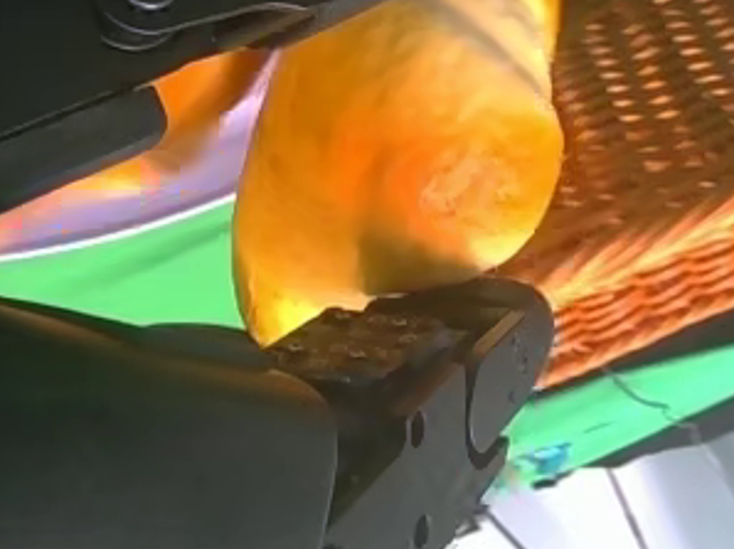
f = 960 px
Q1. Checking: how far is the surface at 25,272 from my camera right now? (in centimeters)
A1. Its depth is about 31.3cm.

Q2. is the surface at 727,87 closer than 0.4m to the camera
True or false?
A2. true

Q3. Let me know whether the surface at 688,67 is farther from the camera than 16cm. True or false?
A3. true

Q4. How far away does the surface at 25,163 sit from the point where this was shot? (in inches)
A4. Estimated at 4.0in.

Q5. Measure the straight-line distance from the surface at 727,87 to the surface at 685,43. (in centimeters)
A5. 1.9cm or so.

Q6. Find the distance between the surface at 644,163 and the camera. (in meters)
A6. It's about 0.234m away.

